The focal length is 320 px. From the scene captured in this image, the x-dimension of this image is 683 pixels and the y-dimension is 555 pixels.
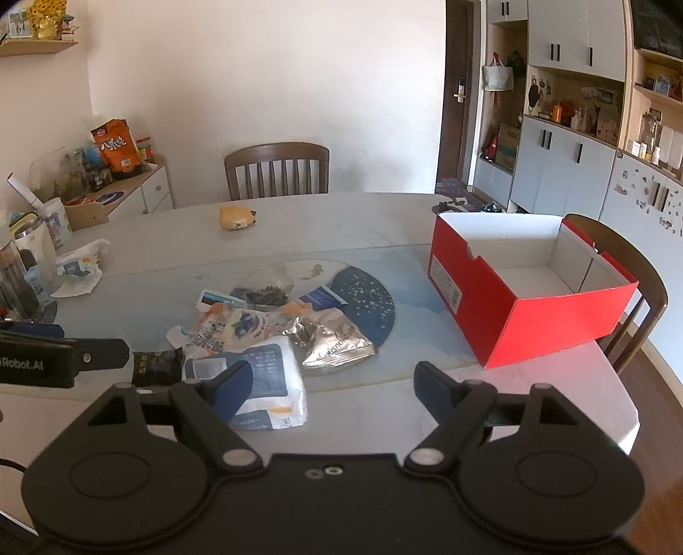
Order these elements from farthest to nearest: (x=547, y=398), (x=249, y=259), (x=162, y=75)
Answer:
1. (x=162, y=75)
2. (x=249, y=259)
3. (x=547, y=398)

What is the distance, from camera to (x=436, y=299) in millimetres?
432

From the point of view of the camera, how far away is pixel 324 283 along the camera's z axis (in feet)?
1.467

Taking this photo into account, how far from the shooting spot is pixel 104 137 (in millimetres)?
866

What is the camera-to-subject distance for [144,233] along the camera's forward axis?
54.4 cm

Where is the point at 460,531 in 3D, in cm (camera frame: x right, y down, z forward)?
(1.8, 3.7, 3.8)

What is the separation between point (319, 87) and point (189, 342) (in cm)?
103.1

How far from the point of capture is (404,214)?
660mm

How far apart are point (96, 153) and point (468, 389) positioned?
1446mm

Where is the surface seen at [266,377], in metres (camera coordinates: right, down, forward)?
(-0.066, 0.066, 0.251)

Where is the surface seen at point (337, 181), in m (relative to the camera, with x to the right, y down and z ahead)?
(-0.031, -0.454, 1.189)

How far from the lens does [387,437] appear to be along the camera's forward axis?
10.51 inches

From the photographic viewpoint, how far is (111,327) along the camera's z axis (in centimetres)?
34.0

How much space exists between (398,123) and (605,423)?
44.31 inches

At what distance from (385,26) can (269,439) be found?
125.5cm

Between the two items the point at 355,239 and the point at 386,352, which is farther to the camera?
the point at 355,239

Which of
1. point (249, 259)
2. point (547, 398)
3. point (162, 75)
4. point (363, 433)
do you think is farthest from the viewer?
point (162, 75)

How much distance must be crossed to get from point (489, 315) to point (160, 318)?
39.3 centimetres

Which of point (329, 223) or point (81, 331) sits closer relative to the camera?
point (81, 331)

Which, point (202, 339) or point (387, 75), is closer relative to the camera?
point (202, 339)

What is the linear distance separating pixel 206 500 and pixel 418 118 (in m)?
1.250

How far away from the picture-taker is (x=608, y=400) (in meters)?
0.291

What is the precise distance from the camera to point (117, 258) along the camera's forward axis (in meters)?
0.468
